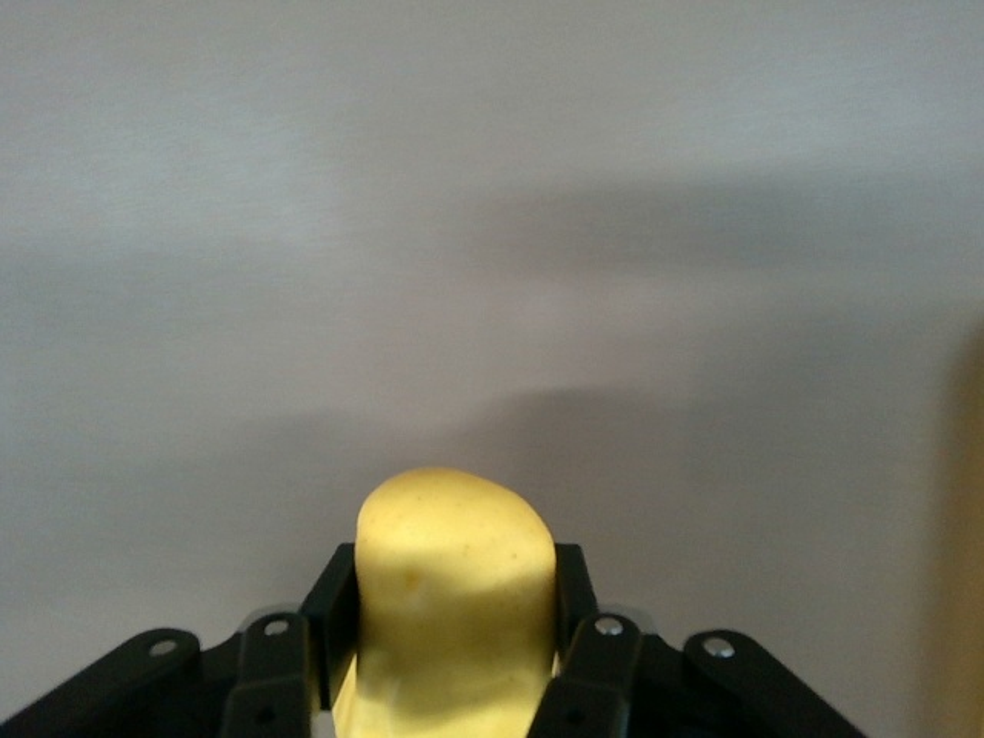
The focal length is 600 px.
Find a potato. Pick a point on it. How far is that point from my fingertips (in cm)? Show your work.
Where the fingertips would meet: pixel (459, 600), depth ≈ 16.4 cm
Potato: pixel (455, 561), depth ≈ 12.8 cm
Forward = object depth − fingertip depth = 12.8 − 16.4 = -3.6 cm
Right of the fingertips ≈ 0.2 cm
Down from the fingertips ≈ -2.2 cm
Distance = √(forward² + right² + down²) = √((-3.6)² + 0.2² + (-2.2)²) = 4.2 cm
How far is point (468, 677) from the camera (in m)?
0.128
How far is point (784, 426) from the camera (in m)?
0.230
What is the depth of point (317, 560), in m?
0.241
